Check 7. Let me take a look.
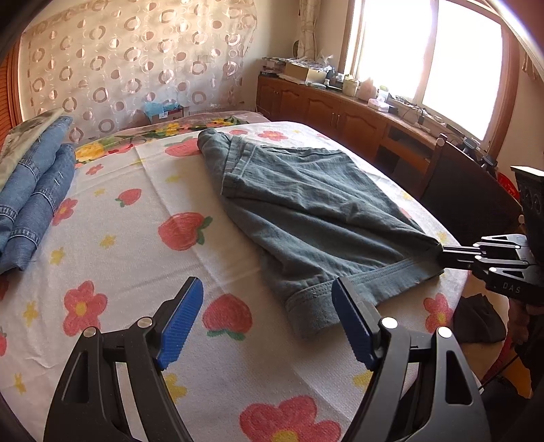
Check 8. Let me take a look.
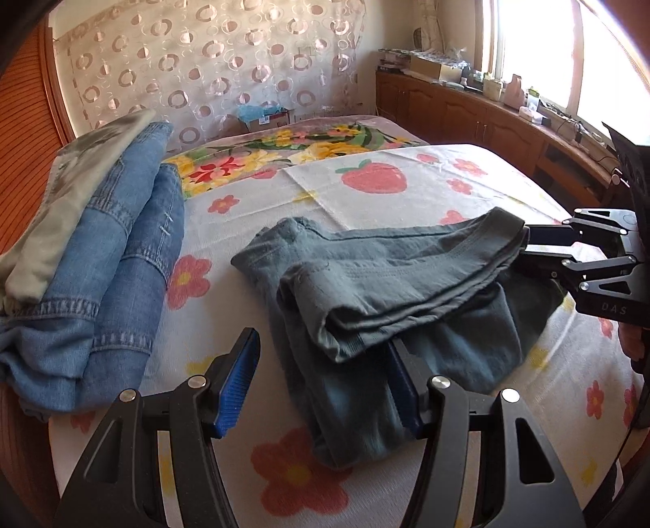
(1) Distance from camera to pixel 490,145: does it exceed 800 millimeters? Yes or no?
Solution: yes
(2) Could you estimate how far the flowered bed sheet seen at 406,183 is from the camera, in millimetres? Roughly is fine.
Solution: 246 millimeters
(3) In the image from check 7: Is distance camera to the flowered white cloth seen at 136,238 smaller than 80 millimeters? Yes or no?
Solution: no
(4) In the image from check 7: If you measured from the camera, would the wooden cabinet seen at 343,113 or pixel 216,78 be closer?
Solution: the wooden cabinet seen at 343,113
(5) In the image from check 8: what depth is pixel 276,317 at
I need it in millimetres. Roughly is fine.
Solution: 140 millimeters
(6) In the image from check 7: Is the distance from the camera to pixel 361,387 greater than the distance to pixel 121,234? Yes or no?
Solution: no
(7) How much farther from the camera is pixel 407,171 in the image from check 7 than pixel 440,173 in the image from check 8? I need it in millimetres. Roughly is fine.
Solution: 926 millimeters
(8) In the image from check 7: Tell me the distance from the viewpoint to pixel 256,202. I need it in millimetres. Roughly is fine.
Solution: 196 millimeters
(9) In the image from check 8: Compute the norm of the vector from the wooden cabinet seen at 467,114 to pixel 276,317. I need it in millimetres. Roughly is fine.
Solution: 1613 millimeters
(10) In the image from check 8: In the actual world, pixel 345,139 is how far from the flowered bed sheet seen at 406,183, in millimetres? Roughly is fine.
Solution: 868 millimeters
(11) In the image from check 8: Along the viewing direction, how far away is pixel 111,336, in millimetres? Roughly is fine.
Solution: 106 millimeters
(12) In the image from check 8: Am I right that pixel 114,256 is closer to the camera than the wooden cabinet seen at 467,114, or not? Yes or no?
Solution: yes
